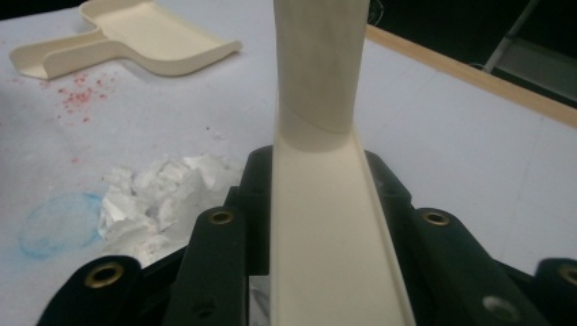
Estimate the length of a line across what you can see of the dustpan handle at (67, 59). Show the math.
Actual size ≈ 3.4 cm
Edge pixels: (63, 38), (70, 72)
Size in the image = sqrt((70 - 63)^2 + (72 - 38)^2) = 35 px
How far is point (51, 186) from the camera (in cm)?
19.3
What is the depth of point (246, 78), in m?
0.30
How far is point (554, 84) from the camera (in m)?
1.28
